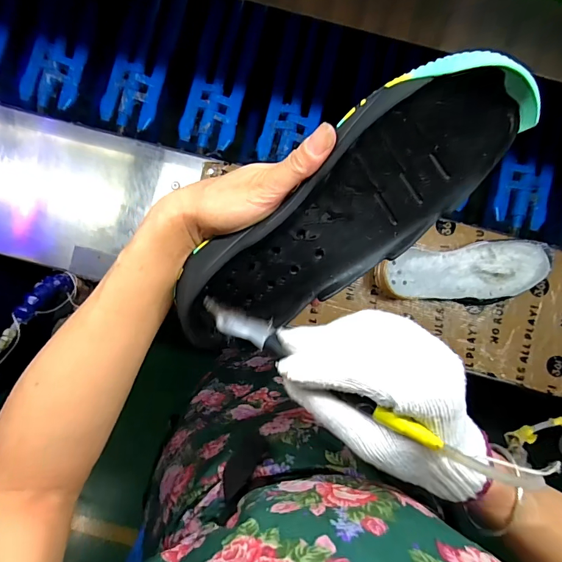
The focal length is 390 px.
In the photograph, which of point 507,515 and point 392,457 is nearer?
point 392,457

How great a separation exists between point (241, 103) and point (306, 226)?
507 mm

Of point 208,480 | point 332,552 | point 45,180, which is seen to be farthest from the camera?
point 45,180

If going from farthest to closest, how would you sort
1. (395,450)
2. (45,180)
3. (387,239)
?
1. (45,180)
2. (387,239)
3. (395,450)

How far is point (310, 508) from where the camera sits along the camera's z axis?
0.22 metres

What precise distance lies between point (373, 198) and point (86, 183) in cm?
53.9

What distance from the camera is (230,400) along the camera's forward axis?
0.58 meters

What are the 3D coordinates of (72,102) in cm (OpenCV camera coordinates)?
(-35.8, -30.6, 66.5)

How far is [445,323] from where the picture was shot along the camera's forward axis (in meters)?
0.64

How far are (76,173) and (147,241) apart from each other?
1.548 ft

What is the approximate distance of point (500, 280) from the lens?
61.0cm

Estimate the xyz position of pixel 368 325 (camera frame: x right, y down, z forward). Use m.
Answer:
(0.058, 0.029, 0.256)

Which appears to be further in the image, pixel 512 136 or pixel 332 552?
pixel 512 136

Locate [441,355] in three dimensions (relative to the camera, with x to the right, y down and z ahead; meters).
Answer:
(0.098, 0.045, 0.237)

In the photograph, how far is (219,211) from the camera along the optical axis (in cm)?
25.1

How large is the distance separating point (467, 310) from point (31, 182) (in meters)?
0.74

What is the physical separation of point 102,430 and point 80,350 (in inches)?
2.58

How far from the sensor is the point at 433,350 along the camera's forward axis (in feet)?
0.79

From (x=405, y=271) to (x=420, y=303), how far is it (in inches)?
2.78

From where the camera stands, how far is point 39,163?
630 mm

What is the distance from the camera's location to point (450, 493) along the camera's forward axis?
0.25 meters

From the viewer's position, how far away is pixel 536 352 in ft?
2.10

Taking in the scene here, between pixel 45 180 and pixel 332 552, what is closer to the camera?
pixel 332 552
